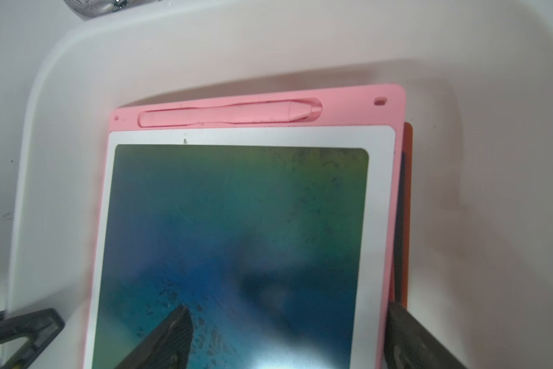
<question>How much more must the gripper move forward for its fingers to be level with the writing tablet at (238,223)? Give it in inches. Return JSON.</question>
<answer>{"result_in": 0.9}</answer>
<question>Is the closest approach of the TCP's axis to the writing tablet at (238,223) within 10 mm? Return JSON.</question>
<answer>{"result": false}</answer>
